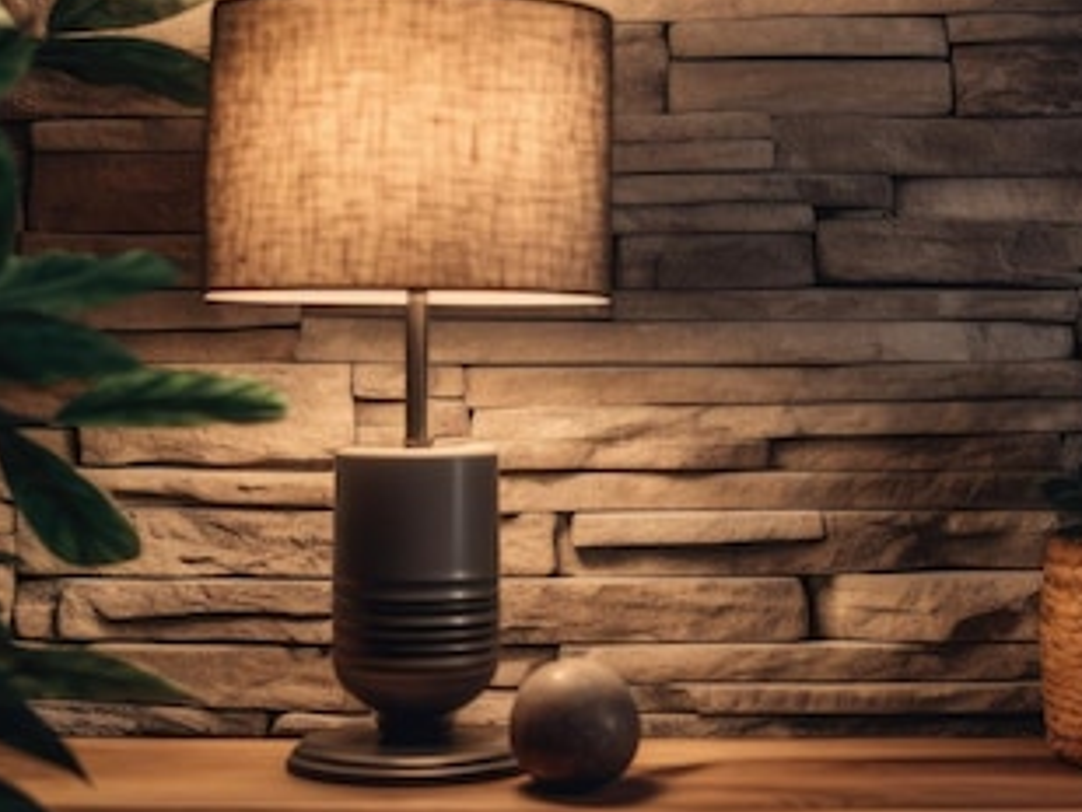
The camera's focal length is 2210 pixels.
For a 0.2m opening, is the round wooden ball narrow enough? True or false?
True.
